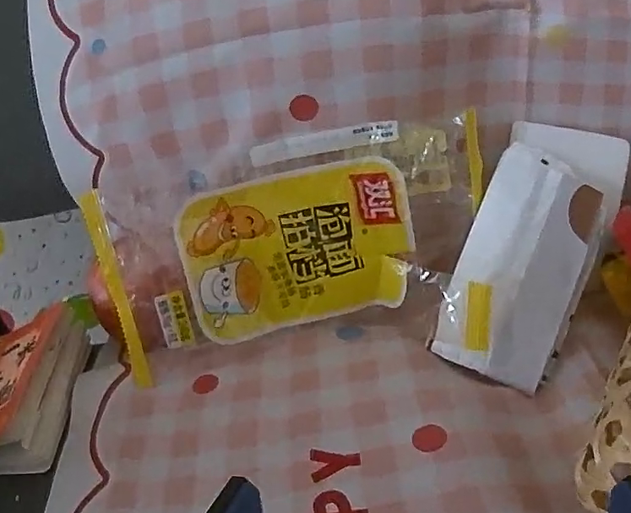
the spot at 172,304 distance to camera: 10.7 in.
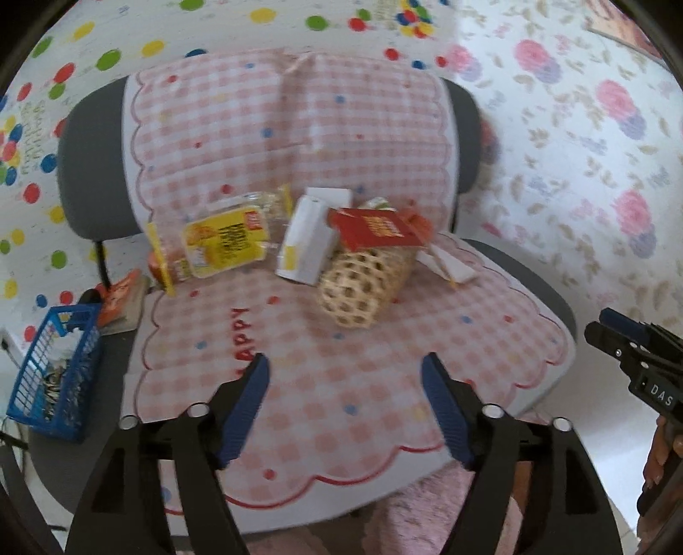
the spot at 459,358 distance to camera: 10.3 in.
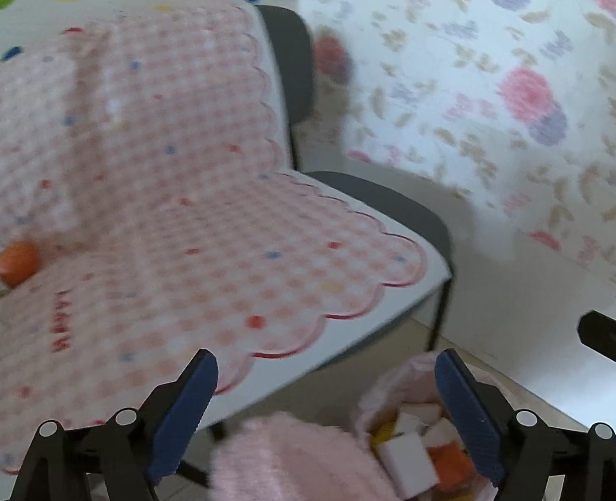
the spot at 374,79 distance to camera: 25.3 in.
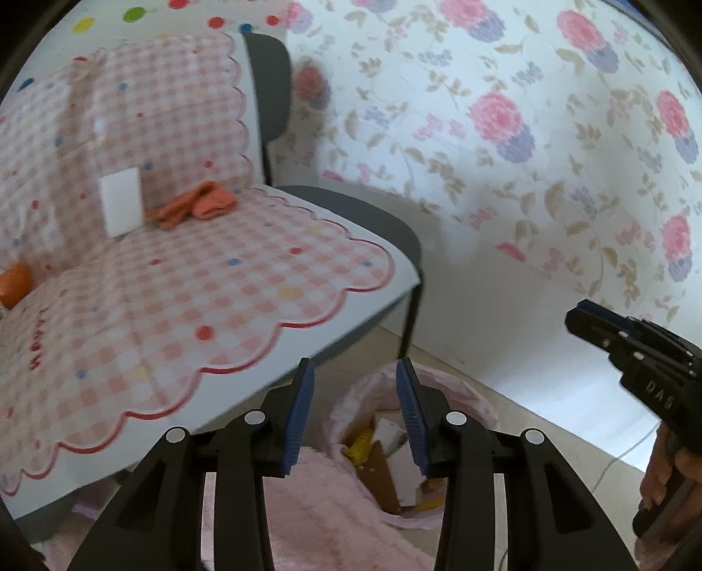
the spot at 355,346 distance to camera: 32.2 in.
